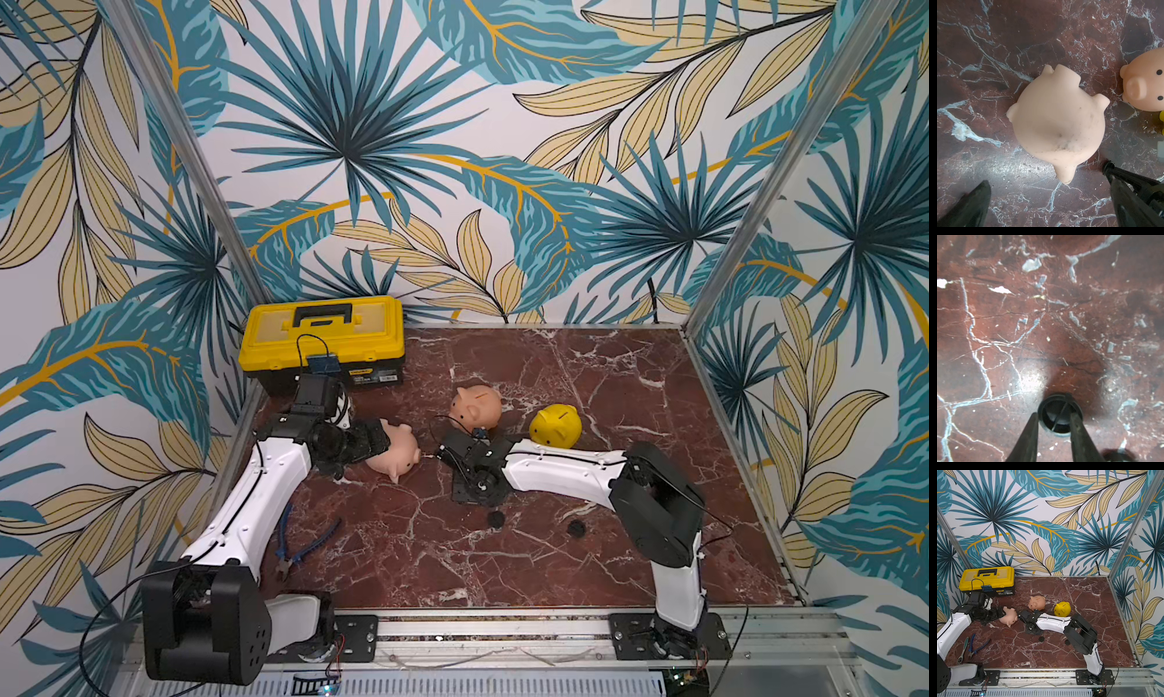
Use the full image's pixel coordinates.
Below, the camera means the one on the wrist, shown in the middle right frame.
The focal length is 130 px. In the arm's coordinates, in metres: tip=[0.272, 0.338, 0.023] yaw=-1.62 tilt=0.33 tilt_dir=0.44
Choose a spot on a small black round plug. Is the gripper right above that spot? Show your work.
Small black round plug: pixel (1059, 413)
Where the gripper would land: (1056, 411)
Gap right in the image ~ 0.003 m
Gap up in the image ~ -0.002 m
Image right, in the arm's axes = (cos(yaw), sin(yaw)) = (cos(-1.62), sin(-1.62)) = (-0.049, -0.999)
Image up, in the arm's axes = (-sin(yaw), cos(yaw)) = (0.999, -0.049)
Move = gap right * image right + gap up * image up = 0.003 * (-0.049, -0.999) + (-0.002) * (0.999, -0.049) = (-0.002, -0.003) m
Goal = tip + move = (0.272, 0.338) + (-0.002, -0.003) = (0.270, 0.335) m
Distance to move = sqrt((-0.002)**2 + (-0.003)**2) = 0.004 m
Lined up (within 0.02 m)? 0.004 < 0.02, so yes
